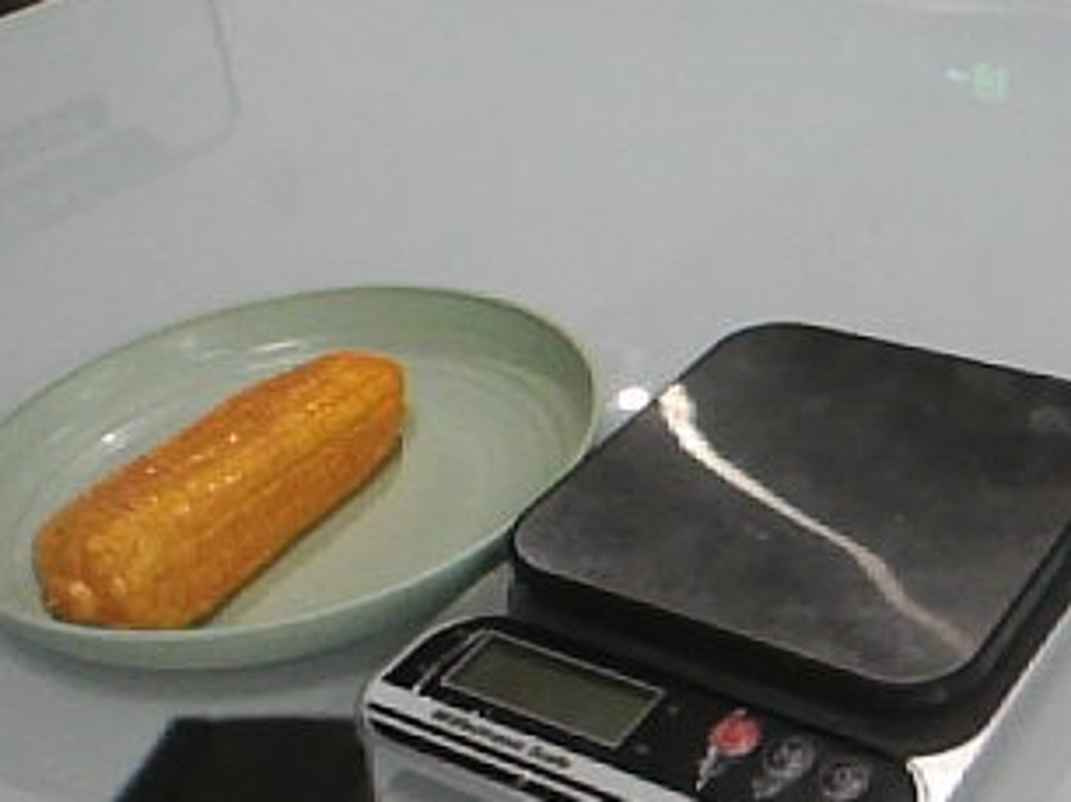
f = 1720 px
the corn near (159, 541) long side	127 millimeters
